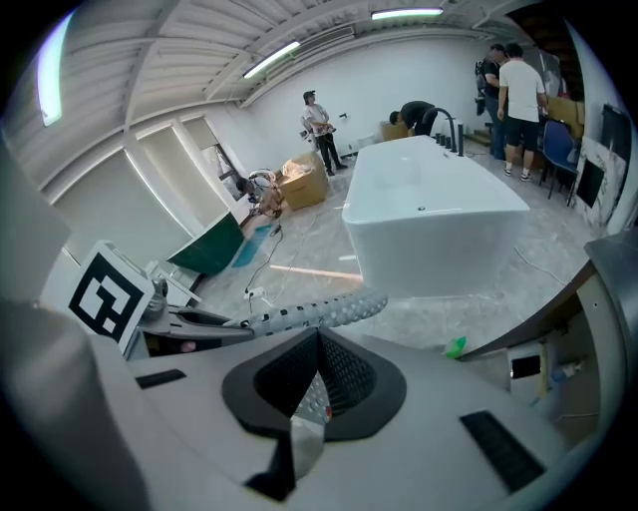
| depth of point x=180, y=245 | 1962 mm |
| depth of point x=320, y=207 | 2039 mm |
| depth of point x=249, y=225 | 2785 mm |
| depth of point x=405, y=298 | 787 mm |
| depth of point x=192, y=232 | 2110 mm |
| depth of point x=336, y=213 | 1751 mm |
